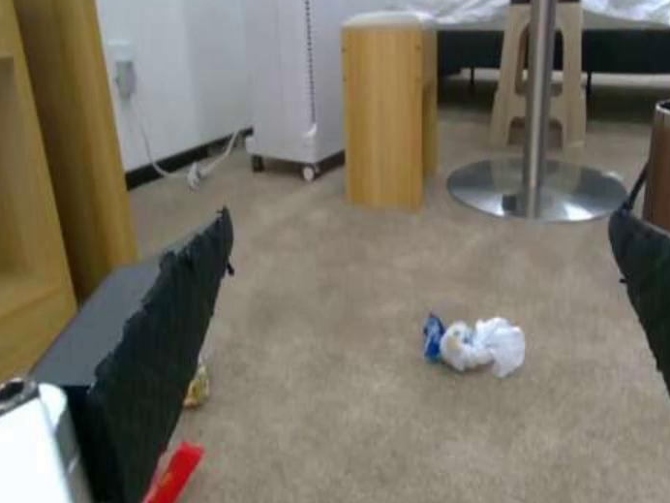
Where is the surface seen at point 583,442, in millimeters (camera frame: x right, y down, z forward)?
(324, 187, 583)

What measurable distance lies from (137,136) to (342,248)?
2.915ft

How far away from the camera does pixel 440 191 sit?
1383 millimetres

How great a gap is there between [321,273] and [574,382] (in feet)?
1.760

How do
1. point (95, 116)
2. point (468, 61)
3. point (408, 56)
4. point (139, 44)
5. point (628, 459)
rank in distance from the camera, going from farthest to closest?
1. point (468, 61)
2. point (139, 44)
3. point (408, 56)
4. point (95, 116)
5. point (628, 459)

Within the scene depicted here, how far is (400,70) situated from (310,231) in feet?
1.293

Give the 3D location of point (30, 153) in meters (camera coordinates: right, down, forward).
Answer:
(-0.479, -0.117, 0.792)

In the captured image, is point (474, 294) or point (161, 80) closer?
point (474, 294)

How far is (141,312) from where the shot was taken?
0.296 ft

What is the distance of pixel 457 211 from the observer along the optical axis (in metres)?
1.245

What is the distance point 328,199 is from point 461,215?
15.71 inches

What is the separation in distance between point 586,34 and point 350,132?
51.23 inches

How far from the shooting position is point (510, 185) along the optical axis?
52.79 inches

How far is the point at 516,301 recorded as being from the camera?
2.833 feet

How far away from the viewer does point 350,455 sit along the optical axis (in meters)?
0.612

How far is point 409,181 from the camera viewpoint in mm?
1280

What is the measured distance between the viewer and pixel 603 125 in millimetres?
1917

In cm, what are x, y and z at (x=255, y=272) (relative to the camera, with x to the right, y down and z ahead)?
(-17.1, 3.4, 105.6)

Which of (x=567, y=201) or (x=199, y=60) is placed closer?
(x=567, y=201)

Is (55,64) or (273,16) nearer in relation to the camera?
(55,64)

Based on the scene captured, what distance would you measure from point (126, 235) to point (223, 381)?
310 mm

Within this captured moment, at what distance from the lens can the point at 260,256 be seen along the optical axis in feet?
3.669

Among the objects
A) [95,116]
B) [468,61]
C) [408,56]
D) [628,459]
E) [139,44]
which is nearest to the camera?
[628,459]
